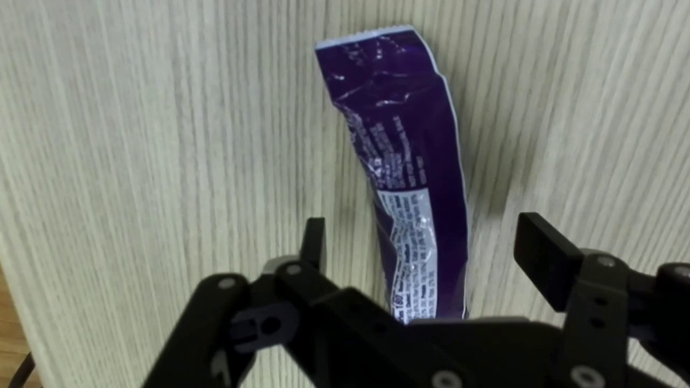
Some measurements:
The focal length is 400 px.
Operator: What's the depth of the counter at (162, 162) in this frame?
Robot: 0.169 m
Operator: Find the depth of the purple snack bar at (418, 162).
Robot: 0.142 m
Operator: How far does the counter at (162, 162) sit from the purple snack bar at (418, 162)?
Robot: 0.108 m
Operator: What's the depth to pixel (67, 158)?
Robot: 0.169 m
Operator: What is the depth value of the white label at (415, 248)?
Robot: 0.156 m
